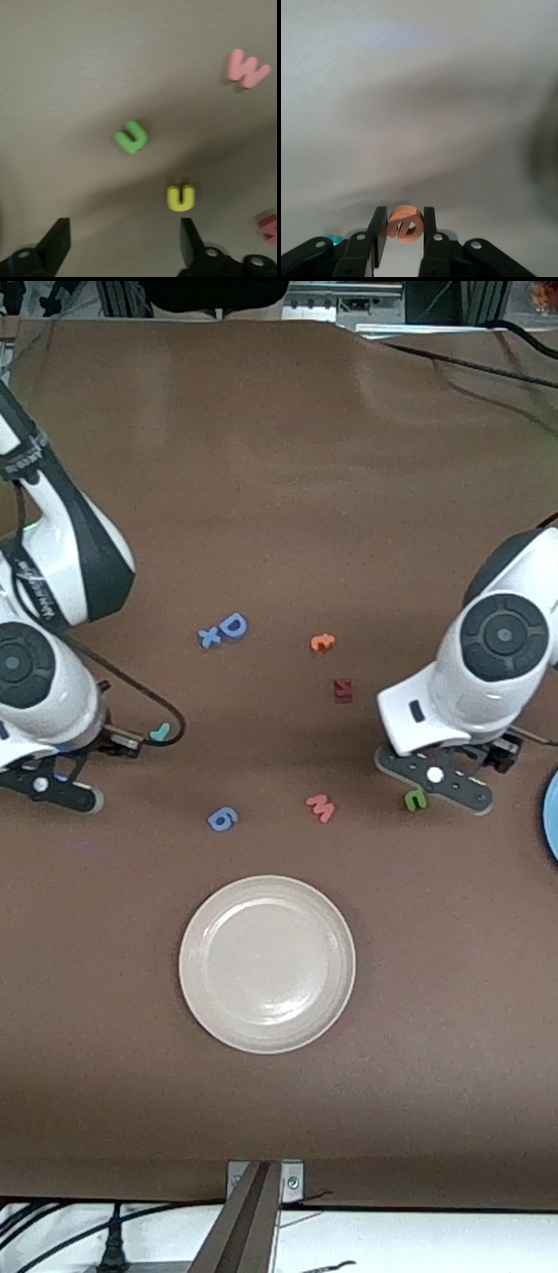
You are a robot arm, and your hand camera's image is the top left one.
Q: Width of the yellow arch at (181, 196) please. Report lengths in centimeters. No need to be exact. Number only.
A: 3
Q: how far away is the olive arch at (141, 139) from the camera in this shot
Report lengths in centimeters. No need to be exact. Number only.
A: 20
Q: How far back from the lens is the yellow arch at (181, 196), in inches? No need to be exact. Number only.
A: 9
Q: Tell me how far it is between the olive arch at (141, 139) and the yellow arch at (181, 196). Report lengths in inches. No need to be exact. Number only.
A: 3
